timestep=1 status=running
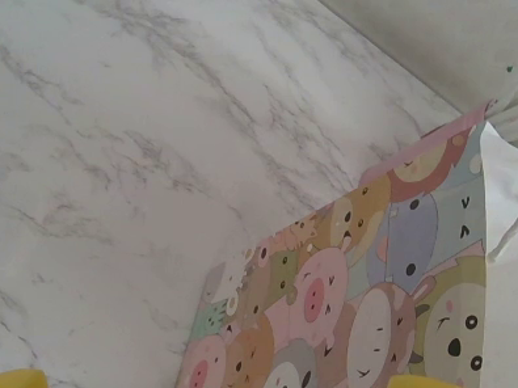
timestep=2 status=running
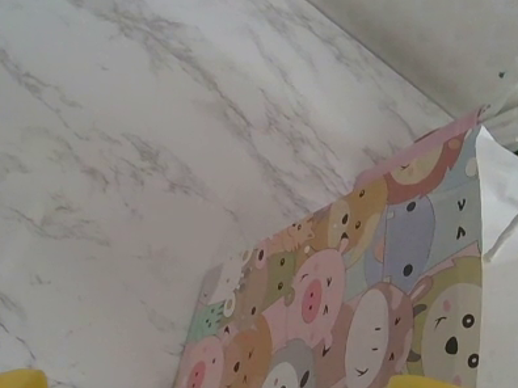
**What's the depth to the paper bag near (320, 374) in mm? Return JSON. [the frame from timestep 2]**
{"answer_mm": 261}

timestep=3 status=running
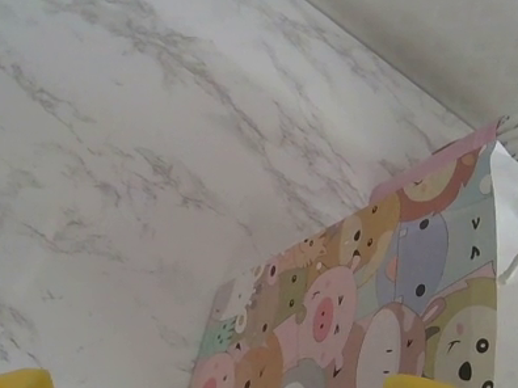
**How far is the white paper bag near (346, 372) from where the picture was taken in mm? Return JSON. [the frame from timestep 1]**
{"answer_mm": 241}

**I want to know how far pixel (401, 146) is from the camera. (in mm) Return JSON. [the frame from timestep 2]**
{"answer_mm": 695}

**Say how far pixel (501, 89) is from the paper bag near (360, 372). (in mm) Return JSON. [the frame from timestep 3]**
{"answer_mm": 632}

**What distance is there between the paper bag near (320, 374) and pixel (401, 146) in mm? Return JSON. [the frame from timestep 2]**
{"answer_mm": 486}

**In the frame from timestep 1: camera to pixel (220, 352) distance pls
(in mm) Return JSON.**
{"answer_mm": 358}

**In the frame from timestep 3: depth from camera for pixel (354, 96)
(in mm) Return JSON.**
{"answer_mm": 661}

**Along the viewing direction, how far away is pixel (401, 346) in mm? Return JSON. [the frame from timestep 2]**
{"answer_mm": 221}

